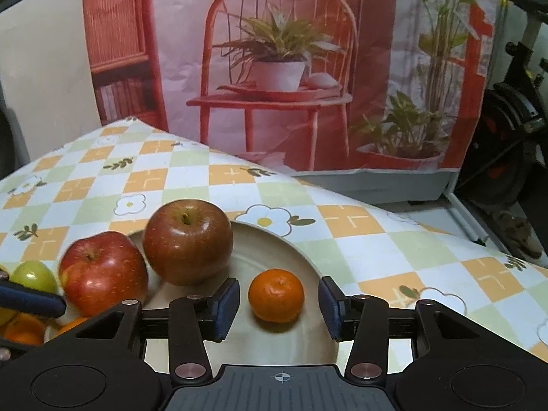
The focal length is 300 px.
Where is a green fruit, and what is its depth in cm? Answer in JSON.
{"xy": [31, 274], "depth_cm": 16.3}
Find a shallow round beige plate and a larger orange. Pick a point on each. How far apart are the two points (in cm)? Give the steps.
Shallow round beige plate: at (253, 342), depth ≈ 17.7 cm
Larger orange: at (276, 294), depth ≈ 18.0 cm
Gap in the image plane ≈ 3.5 cm
Depth gap = 18.0 - 17.7 = 0.3 cm
Distance = √(gap in the image plane² + depth gap²) = √(3.5² + 0.3²) = 3.5 cm
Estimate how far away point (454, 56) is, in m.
0.72
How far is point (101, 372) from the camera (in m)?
0.05
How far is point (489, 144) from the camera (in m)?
0.88
